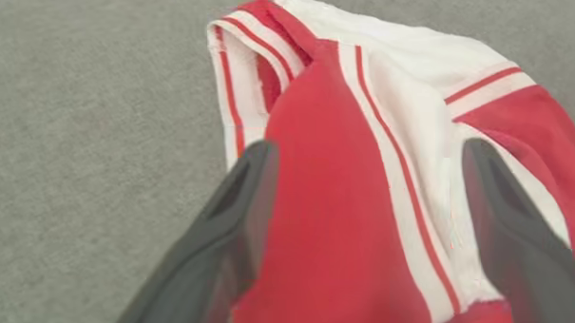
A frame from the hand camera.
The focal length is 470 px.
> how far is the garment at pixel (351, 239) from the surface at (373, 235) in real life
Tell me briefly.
I get 0.8 cm.
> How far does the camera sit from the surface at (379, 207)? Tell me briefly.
Around 16.4 cm.
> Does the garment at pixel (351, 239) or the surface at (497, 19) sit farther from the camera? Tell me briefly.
The surface at (497, 19) lies farther out.
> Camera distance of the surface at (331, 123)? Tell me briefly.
About 18.0 cm from the camera.
